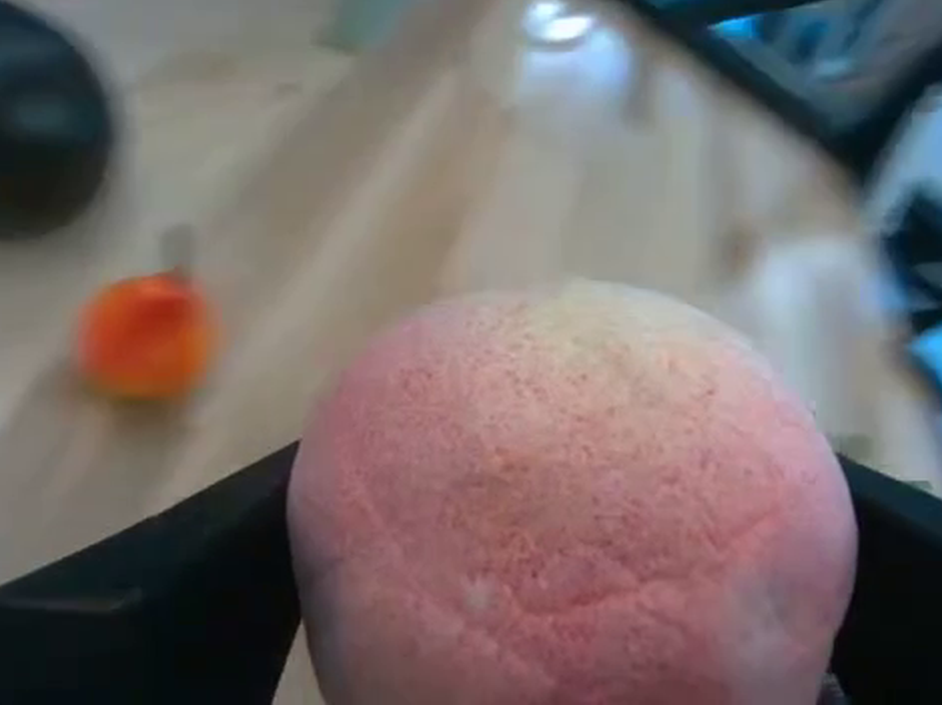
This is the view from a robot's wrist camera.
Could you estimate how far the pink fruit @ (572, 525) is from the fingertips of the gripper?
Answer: approximately 4.5 cm
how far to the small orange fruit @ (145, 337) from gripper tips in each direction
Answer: left 9.4 cm / up 0.6 cm / forward 4.9 cm
